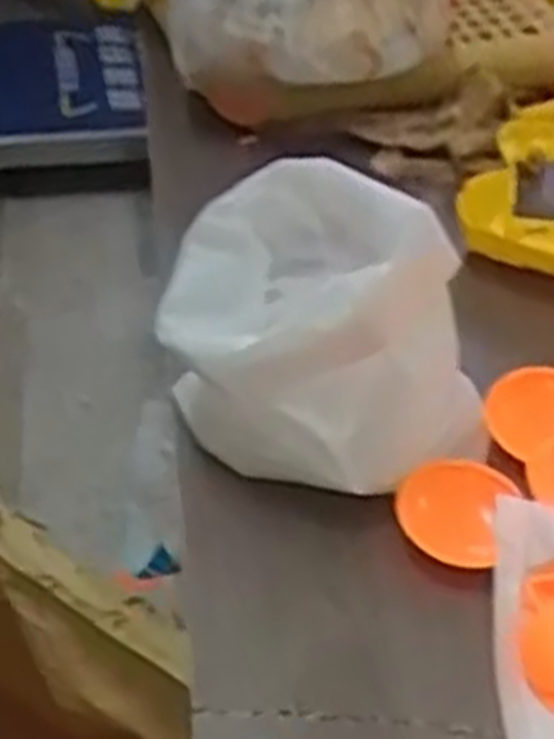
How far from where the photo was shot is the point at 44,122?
76.30 inches

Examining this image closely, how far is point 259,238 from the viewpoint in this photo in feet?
1.771

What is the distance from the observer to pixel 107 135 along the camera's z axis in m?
1.937

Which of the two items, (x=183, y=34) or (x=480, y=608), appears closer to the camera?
(x=480, y=608)

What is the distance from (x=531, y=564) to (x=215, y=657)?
0.426 feet

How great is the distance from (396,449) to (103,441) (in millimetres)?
1164

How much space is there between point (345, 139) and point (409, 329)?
310 mm

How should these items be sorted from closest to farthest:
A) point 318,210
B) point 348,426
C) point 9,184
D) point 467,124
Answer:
point 348,426 → point 318,210 → point 467,124 → point 9,184

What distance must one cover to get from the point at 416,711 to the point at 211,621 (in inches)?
3.56

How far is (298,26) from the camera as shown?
0.686 metres

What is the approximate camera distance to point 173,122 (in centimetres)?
73.8

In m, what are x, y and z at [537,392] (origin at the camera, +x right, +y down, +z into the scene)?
(0.118, 0.010, 0.541)

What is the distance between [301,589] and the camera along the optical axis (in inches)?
18.72

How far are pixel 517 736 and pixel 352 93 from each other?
0.427 meters

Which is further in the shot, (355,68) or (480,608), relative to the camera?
(355,68)

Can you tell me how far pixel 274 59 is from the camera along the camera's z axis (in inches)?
27.16

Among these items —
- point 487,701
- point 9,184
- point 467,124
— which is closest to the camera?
point 487,701

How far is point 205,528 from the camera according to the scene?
1.665 ft

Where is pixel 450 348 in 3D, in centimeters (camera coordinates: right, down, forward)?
(7.0, -0.8, 48.6)

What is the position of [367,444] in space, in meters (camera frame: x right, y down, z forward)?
(0.037, 0.031, 0.494)

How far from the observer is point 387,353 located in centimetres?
47.7

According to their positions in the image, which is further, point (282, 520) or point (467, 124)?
point (467, 124)

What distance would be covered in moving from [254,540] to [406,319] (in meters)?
0.112
